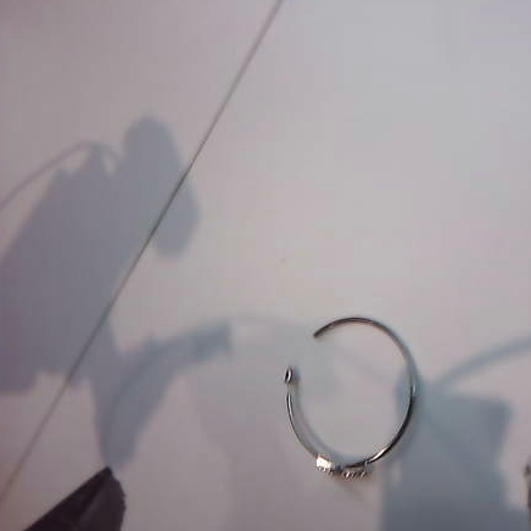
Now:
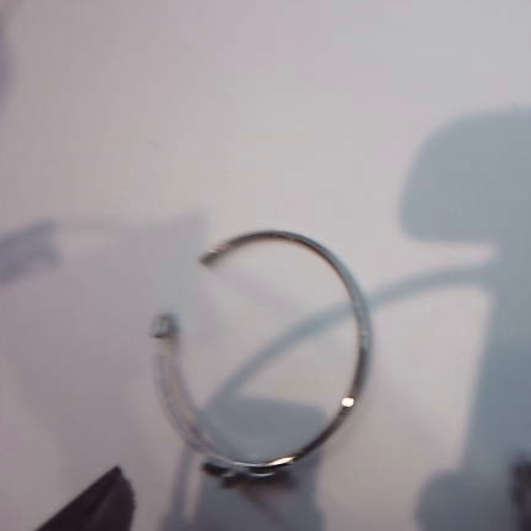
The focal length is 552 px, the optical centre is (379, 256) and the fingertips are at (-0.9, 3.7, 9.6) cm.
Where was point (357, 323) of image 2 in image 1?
[409, 377]
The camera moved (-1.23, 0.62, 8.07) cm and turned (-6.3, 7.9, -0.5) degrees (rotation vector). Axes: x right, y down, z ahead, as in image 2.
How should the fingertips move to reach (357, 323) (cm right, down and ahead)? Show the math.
In image 1: (409, 377)
Lens distortion: small
Corrected for the turn = (409, 377) rotated by (6.3, -7.9, 0.5) degrees = (332, 315)
Parallax in x = 332 - 357 = -25 px
Pixels from centre = 332 - 379 = -47 px
Depth = (focal length * move right - pixels from centre * move ahead) / parallax = (552 * (-1.23) - (-47) * 8.07) / (-25) = (-678.96 - (-379.29)) / (-25) = -299.67 / (-25) = 12.0 cm
Right of the camera = (x - centre x) * depth / focal length = (357 - 379) * 12.0 / 552 = -0.5 cm
Down from the camera = (y - centre y) * depth / focal length = (323 - 256) * 12.0 / 552 = 1.5 cm
Offset = (right, down, depth) - fingertips = (-0.5, 1.5, 12.0) - (-0.9, 3.7, 9.6) = (0.4, -2.2, 2.4) cm
Between the fingers? no
